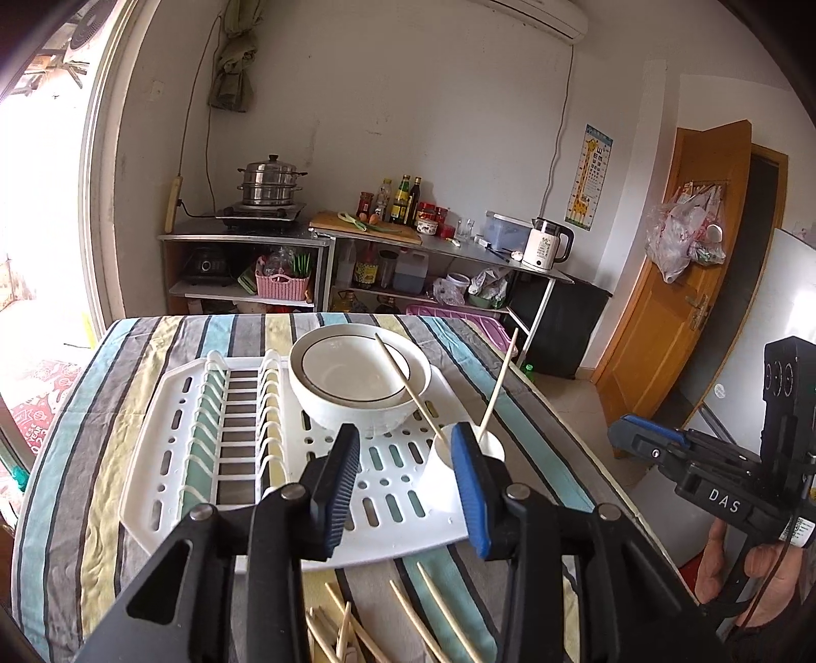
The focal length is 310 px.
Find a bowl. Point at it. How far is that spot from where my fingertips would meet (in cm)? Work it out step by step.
Where the fingertips would meet: at (402, 432), depth ≈ 13.1 cm
Bowl: at (341, 378), depth ≈ 35.3 cm
Forward = object depth - fingertip depth = 35.3 - 13.1 = 22.2 cm
Right of the fingertips ≈ -7.0 cm
Down from the fingertips ≈ -0.3 cm
Distance = sqrt(forward^2 + right^2 + down^2) = sqrt(22.2^2 + (-7.0)^2 + (-0.3)^2) = 23.3 cm
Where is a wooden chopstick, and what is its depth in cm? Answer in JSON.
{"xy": [386, 353], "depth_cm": 35.6}
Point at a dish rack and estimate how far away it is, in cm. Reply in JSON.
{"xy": [245, 438], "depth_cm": 29.8}
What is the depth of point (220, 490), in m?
0.238
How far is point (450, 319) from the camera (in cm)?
66.9
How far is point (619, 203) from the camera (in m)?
1.563
